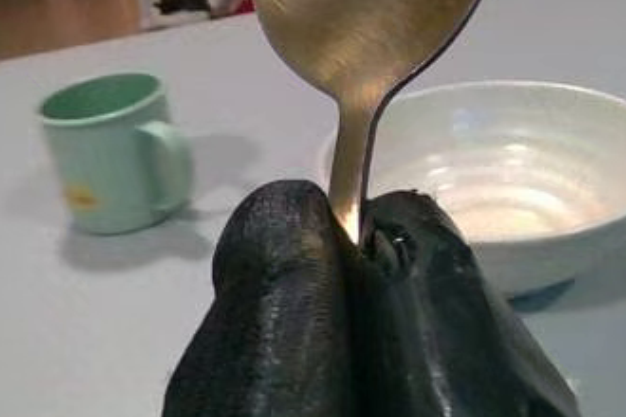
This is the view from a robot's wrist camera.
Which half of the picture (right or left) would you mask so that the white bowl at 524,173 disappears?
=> right
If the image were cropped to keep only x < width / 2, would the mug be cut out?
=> no
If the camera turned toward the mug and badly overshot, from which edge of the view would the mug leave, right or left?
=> right
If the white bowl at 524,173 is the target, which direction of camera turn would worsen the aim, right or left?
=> left
